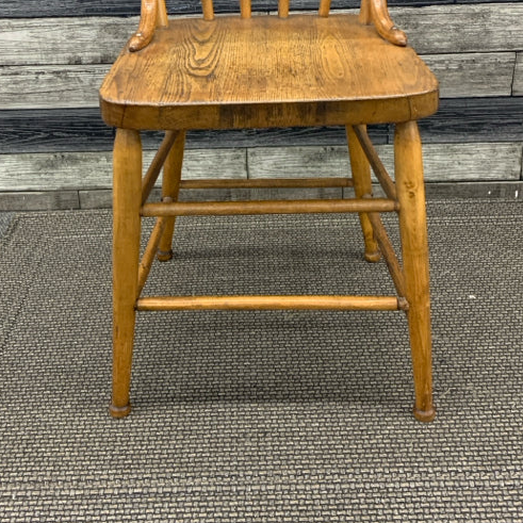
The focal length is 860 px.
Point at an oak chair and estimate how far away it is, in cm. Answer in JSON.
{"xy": [272, 44], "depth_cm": 112.9}
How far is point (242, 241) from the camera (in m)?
1.50
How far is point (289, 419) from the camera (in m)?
1.11
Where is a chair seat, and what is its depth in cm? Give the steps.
Location: (267, 76)
Opposite edges: (104, 79), (434, 76)
Size in pixels = sqrt((434 - 104)^2 + (79 - 76)^2) = 330 px
Actual size: about 38.9 cm
Depth = focal length * actual size / size in pixels = 860 * 38.9 / 330 = 101.4 cm
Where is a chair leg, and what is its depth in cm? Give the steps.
Location: (415, 260)
Opposite edges: (405, 121), (426, 422)
Size in pixels = sqrt((426 - 405)^2 + (422 - 121)^2) = 302 px
Actual size: about 36.2 cm
Depth = focal length * actual size / size in pixels = 860 * 36.2 / 302 = 103.1 cm
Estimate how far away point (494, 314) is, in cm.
129.0
